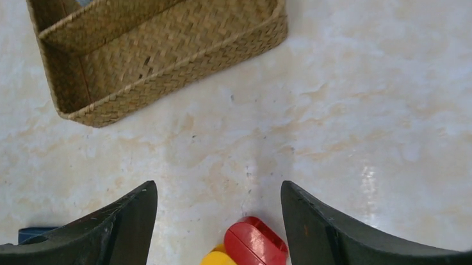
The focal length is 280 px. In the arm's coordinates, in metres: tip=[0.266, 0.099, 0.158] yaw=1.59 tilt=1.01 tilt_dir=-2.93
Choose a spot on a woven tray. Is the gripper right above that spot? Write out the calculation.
Woven tray: pixel (223, 26)
Where the gripper would land: (261, 182)
Offset right in the picture ~ -0.039 m
Offset up in the picture ~ 0.170 m
Picture right, in the arm's axes = (cos(yaw), sin(yaw)) = (cos(1.59), sin(1.59)) = (-0.019, 1.000)
Picture up, in the arm's axes = (-sin(yaw), cos(yaw)) = (-1.000, -0.019)
Move = offset right * picture right + offset up * picture up = -0.039 * (-0.019, 1.000) + 0.170 * (-1.000, -0.019) = (-0.169, -0.042) m
Target = tip + move = (0.266, 0.099) + (-0.169, -0.042) = (0.097, 0.057) m
Distance to move = sqrt((-0.169)**2 + (-0.042)**2) = 0.174 m
Lined up (within 0.02 m)? 0.174 >= 0.02, so no
